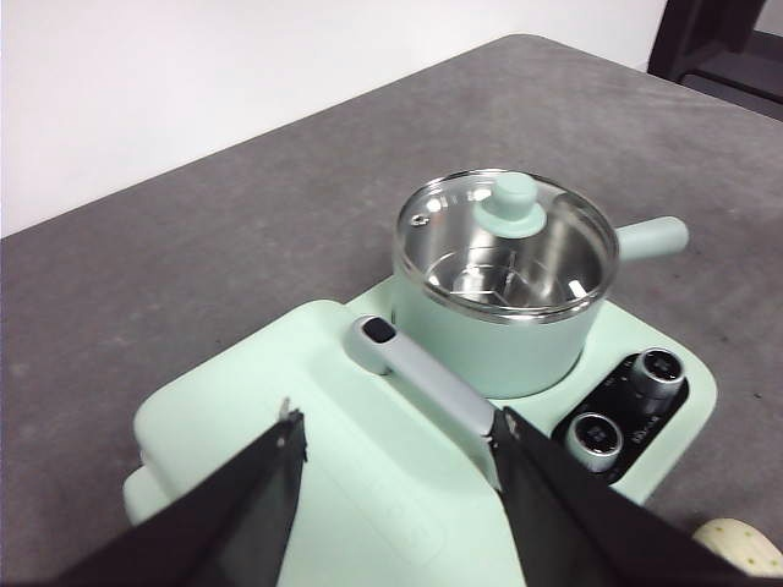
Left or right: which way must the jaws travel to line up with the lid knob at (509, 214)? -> From what I can see, right.
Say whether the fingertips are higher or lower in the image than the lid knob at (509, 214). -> In the image, the fingertips appear lower than the lid knob at (509, 214).
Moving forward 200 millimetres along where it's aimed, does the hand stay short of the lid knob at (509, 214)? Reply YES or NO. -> YES
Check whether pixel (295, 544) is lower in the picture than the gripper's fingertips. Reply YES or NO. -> YES.
